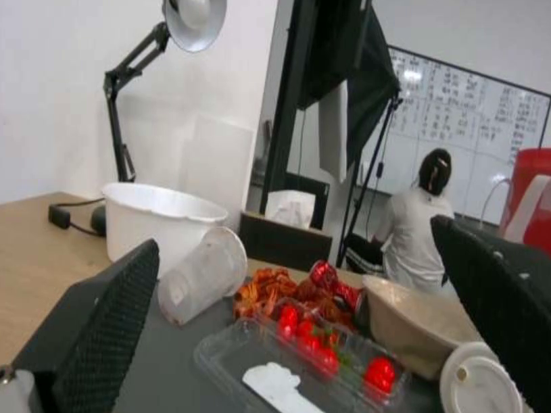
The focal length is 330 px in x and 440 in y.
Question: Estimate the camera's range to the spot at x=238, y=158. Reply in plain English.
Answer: 79.9 cm from the camera.

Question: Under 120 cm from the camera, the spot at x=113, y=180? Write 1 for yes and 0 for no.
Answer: 1

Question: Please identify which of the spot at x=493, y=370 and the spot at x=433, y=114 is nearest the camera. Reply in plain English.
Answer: The closer one is the spot at x=493, y=370.

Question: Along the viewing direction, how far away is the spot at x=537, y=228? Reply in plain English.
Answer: Roughly 46.5 cm.

